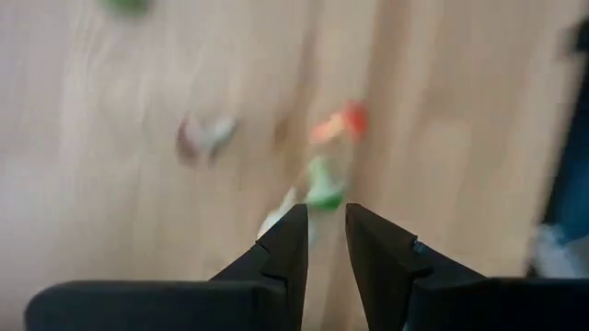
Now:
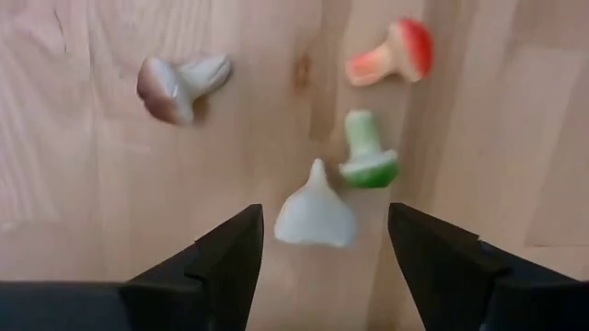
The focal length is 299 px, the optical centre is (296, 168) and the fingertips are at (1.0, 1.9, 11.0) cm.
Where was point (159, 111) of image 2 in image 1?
[190, 157]
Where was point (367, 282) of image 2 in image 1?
[324, 286]
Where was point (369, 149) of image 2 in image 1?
[325, 182]
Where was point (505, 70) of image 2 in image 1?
[419, 136]
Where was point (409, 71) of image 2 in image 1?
[351, 136]
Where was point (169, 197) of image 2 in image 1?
[185, 217]
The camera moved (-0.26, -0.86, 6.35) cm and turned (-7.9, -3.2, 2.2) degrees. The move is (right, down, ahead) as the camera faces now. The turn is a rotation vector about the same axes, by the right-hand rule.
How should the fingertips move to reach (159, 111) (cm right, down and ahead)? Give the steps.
Same point in image 1: (190, 157)
Lens distortion: small
Corrected for the turn = (190, 157) rotated by (7.9, 3.2, -2.2) degrees = (206, 120)
Parallax in x = 206 - 159 = 47 px
Pixels from centre = 206 - 296 = -90 px
Depth = (focal length * move right - pixels from centre * move ahead) / parallax = (299 * (-0.26) - (-90) * 6.35) / 47 = (-77.74 - (-571.5)) / 47 = 493.76 / 47 = 10.5 cm
Right of the camera = (x - centre x) * depth / focal length = (159 - 296) * 10.5 / 299 = -4.8 cm
Down from the camera = (y - centre y) * depth / focal length = (111 - 168) * 10.5 / 299 = -2.0 cm
Offset = (right, down, depth) - fingertips = (-4.8, -2.0, 10.5) - (1.0, 1.9, 11.0) = (-5.8, -3.9, -0.5) cm
Between the fingers? no
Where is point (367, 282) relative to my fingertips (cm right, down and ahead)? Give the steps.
Same point in image 1: (324, 286)
Lens distortion: small
Corrected for the turn = (324, 286) rotated by (7.9, 3.2, -2.2) degrees = (343, 240)
Parallax in y = 240 - 282 = -42 px
Pixels from centre = 240 - 168 = 72 px
Depth = (focal length * move down - pixels from centre * move ahead) / parallax = (299 * (-0.86) - 72 * 6.35) / (-42) = (-257.14 - 457.2) / (-42) = -714.34 / (-42) = 17.0 cm
Right of the camera = (x - centre x) * depth / focal length = (367 - 296) * 17.0 / 299 = 4.0 cm
Down from the camera = (y - centre y) * depth / focal length = (282 - 168) * 17.0 / 299 = 6.5 cm
Offset = (right, down, depth) - fingertips = (4.0, 6.5, 17.0) - (1.0, 1.9, 11.0) = (3.0, 4.6, 6.0) cm
Between the fingers? no
